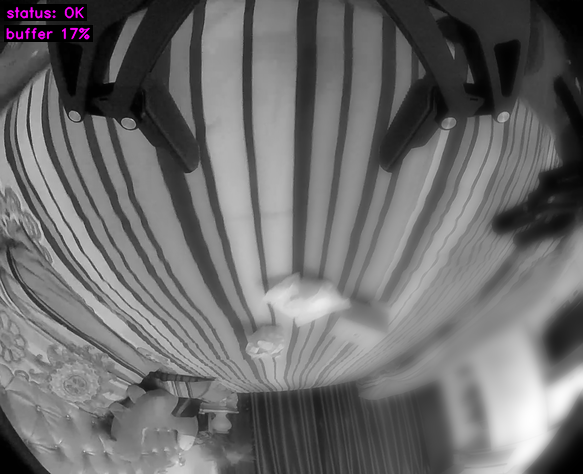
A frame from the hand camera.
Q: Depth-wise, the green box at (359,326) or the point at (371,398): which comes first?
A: The green box at (359,326).
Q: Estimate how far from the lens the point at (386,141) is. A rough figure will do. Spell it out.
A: Ninety millimetres.
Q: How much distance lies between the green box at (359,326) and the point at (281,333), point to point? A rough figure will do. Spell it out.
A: One hundred forty-three millimetres.
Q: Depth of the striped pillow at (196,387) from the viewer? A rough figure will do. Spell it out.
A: Seven hundred seven millimetres.
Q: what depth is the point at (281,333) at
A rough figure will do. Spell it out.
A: Three hundred seventy-three millimetres.
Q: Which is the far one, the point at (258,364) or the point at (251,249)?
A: The point at (258,364).
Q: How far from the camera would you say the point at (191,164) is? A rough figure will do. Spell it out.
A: One hundred three millimetres.
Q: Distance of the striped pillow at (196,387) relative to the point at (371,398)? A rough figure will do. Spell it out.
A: One thousand one hundred twenty-four millimetres.
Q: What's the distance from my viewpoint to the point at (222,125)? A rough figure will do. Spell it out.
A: One hundred forty-eight millimetres.
